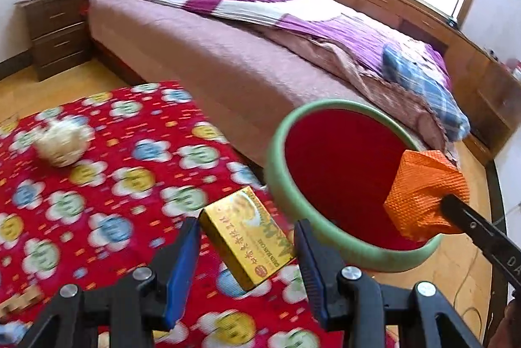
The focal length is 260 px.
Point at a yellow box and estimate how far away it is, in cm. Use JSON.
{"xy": [248, 242], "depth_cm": 10.5}
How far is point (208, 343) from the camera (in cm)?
14.7
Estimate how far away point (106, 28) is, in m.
1.090
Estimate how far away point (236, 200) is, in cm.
11.5
